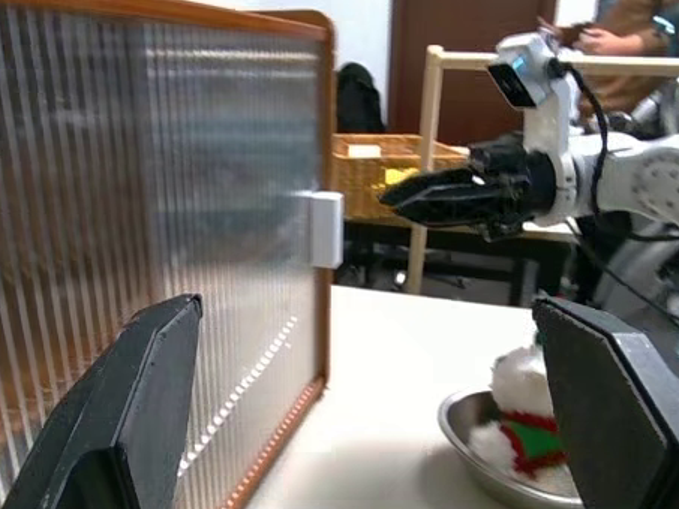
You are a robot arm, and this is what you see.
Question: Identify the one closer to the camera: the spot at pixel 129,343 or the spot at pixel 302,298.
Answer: spot at pixel 129,343

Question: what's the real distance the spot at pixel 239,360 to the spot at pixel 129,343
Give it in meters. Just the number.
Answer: 0.276

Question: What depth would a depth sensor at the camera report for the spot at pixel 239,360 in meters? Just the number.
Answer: 0.353

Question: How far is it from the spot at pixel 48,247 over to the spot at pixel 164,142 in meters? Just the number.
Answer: 0.078

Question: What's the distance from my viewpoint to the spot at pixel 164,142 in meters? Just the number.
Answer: 0.264

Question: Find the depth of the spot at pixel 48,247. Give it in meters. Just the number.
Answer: 0.206

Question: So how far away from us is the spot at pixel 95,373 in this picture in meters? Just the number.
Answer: 0.078

